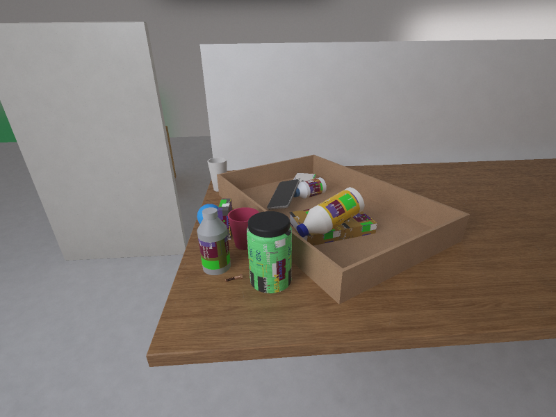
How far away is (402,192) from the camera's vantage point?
853 millimetres

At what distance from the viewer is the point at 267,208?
91.5 cm

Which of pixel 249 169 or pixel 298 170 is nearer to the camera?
pixel 249 169

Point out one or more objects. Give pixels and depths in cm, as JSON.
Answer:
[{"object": "cup", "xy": [217, 169], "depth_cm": 100.4}, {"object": "phone", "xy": [283, 194], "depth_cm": 91.7}, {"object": "jar", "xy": [270, 251], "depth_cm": 53.8}, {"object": "bottle", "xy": [213, 243], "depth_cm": 60.6}]

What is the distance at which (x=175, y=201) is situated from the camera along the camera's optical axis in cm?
184.7

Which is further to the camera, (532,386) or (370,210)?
(532,386)

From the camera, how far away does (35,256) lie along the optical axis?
203.2 cm

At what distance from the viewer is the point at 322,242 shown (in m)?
0.736

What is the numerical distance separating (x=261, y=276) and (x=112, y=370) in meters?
1.121

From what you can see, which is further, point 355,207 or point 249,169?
point 249,169

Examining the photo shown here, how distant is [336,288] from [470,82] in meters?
1.161

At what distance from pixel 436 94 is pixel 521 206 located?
576 mm

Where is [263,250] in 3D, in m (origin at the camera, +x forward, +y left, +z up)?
(0.538, 0.025, -0.075)

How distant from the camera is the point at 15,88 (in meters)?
1.518

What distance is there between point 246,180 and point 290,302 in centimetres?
56.9

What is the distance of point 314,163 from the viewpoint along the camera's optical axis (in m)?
1.171

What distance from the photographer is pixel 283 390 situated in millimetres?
1184

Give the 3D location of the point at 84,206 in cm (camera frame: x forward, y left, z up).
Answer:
(182.2, 117.2, 1.5)
